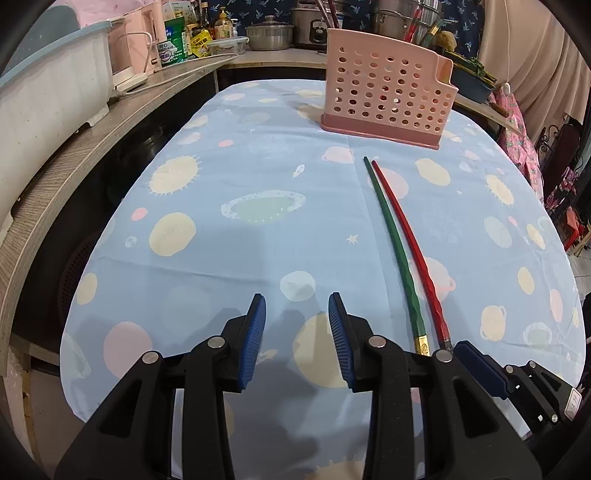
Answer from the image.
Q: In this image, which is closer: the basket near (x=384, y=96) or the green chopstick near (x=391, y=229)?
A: the green chopstick
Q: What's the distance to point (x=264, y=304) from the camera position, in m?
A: approx. 0.120 meters
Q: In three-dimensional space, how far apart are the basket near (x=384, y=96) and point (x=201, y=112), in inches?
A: approx. 12.0 inches
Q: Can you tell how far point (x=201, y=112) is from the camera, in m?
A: approx. 0.336 meters
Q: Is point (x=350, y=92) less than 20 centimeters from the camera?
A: no
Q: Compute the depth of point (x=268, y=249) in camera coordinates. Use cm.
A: approx. 17.3 centimeters
